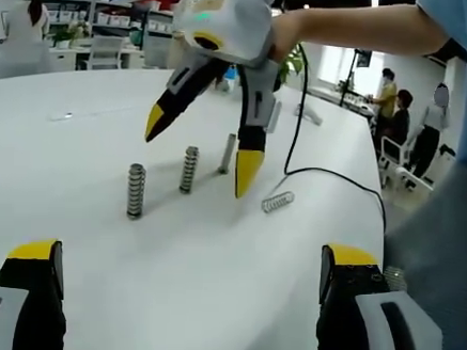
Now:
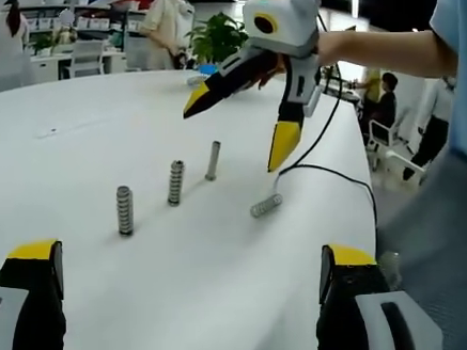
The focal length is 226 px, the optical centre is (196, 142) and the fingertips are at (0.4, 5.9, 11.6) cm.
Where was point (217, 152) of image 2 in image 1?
[232, 144]
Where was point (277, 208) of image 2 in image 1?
[287, 206]
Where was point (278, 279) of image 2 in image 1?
[284, 275]
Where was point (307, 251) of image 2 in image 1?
[312, 252]
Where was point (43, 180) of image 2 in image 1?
[53, 161]
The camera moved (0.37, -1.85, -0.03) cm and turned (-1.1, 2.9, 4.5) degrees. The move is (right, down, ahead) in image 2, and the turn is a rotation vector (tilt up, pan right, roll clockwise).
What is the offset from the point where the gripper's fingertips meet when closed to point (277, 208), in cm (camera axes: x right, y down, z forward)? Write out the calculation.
Same point in image 1: (287, 206)
Lens distortion: significant, but it mostly cancels in the depth
Without the rotation = (287, 206) rotated by (1.1, -2.9, -4.5) degrees = (278, 193)
Shift in y = 193 - 208 = -15 px
Pixels from centre = 193 - 142 = 51 px
Depth = (focal length × move down - pixels from centre × move ahead) / shift = (226 × (-1.85) - 51 × (-0.03)) / (-15) = (-418.1 - (-1.53)) / (-15) = -416.57 / (-15) = 27.8 cm
Right of the camera ≈ 10.7 cm
Down from the camera ≈ 8.8 cm
Offset = (right, down, depth) - fingertips = (10.7, 8.8, 27.8) - (0.4, 5.9, 11.6) = (10.3, 2.9, 16.2) cm
Between the fingers? no
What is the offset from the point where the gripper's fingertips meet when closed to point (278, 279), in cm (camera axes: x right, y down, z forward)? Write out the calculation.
Same point in image 1: (284, 275)
Lens distortion: too large to triangulate
Depth ≈ 17.7 cm
Right of the camera ≈ 7.9 cm
Down from the camera ≈ 13.1 cm
Offset = (right, down, depth) - fingertips = (7.9, 13.1, 17.7) - (0.4, 5.9, 11.6) = (7.5, 7.2, 6.1) cm
Between the fingers? no
